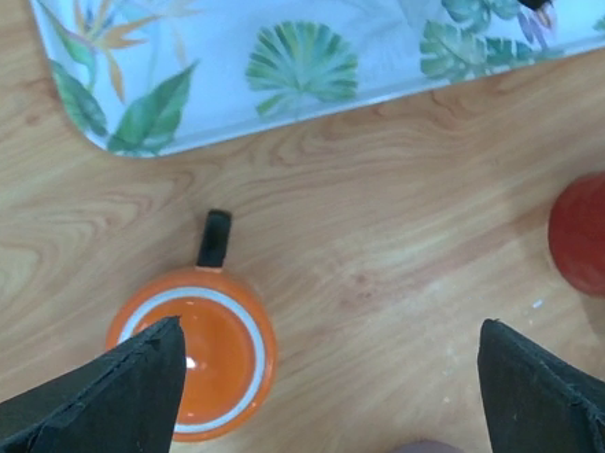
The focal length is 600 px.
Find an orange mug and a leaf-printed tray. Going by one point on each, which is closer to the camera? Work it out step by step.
Orange mug: at (198, 295), depth ≈ 28.3 cm
Leaf-printed tray: at (225, 32), depth ≈ 36.4 cm
Depths: 28.3 < 36.4
Closer to the camera: orange mug
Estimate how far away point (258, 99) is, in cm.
36.8
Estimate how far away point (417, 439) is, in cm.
39.2
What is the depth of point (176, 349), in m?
0.139
